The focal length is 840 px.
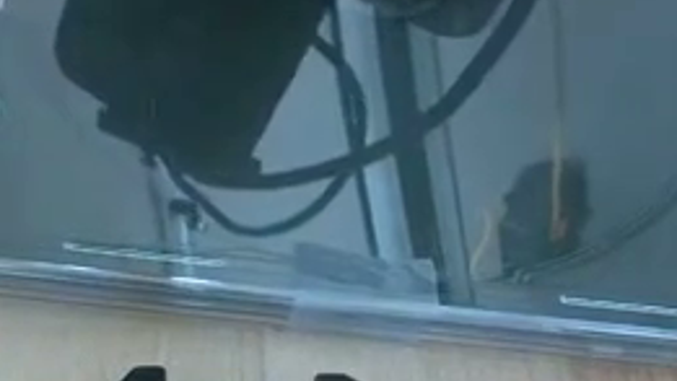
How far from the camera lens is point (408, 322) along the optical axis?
11.4 centimetres

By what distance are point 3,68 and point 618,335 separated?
92mm

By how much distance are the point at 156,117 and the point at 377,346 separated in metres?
0.043

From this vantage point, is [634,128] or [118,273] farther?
[634,128]

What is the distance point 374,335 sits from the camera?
114mm

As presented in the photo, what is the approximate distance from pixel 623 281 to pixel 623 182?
1.6 centimetres

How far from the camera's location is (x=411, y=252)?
11.8 cm

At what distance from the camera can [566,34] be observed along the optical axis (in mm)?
144

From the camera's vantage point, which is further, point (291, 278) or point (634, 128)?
point (634, 128)

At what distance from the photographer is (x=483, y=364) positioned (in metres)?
0.116

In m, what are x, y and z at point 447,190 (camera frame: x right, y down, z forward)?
(0.015, 0.000, 0.125)

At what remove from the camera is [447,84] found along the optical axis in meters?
0.133

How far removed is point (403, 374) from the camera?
0.369 feet

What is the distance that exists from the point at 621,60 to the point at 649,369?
49 mm

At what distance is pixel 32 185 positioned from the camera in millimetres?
108

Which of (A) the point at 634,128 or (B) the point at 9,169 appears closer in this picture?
(B) the point at 9,169

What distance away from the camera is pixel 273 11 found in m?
0.132

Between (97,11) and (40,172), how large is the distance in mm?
28

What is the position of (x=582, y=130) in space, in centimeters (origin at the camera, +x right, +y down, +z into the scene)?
(3.5, -0.8, 13.6)

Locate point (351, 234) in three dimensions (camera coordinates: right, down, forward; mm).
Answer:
(1, 6, 117)

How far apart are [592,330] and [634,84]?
4.3cm
